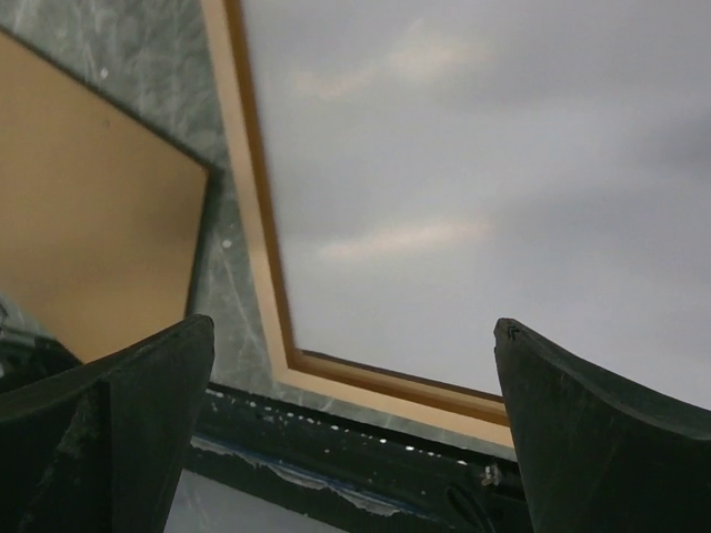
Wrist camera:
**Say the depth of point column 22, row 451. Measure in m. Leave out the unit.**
0.069

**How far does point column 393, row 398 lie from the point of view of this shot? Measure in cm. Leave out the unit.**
29.9

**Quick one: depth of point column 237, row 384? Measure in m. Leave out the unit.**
0.407

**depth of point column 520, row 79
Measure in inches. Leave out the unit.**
8.2

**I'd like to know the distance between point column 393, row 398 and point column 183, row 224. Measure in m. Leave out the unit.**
0.187

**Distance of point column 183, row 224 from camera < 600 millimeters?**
yep

